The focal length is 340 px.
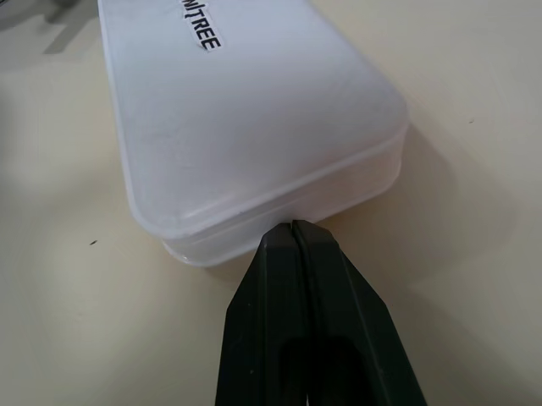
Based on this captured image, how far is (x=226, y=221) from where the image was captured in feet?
0.28

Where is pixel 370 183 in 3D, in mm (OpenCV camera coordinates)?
(31, -6, 98)

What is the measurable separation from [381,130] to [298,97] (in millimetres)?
26

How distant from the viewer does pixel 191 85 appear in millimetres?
111

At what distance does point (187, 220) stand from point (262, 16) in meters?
0.09

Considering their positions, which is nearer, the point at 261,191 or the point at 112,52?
the point at 261,191

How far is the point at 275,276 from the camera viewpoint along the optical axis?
6.7 centimetres

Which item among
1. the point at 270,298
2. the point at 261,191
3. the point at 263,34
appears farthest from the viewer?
the point at 263,34

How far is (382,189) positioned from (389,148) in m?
0.02

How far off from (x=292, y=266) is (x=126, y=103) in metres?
0.08

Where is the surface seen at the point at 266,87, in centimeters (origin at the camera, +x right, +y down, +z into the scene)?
(0.0, -3.6, 10.5)

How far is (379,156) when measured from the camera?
0.09 metres

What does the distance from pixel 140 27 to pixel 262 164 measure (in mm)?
93

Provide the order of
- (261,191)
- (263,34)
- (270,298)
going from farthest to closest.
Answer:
(263,34) > (261,191) > (270,298)

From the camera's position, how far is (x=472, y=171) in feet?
0.40

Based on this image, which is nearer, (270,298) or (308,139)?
(270,298)

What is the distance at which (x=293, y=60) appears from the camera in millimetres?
109

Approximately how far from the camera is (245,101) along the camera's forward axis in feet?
0.34

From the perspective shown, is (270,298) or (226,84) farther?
(226,84)

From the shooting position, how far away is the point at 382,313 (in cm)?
6.2

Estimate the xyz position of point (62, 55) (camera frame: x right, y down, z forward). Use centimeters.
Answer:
(-14.9, -10.8, 24.1)

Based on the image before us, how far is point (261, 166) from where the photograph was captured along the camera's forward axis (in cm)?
8.9

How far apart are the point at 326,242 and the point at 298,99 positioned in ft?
0.15
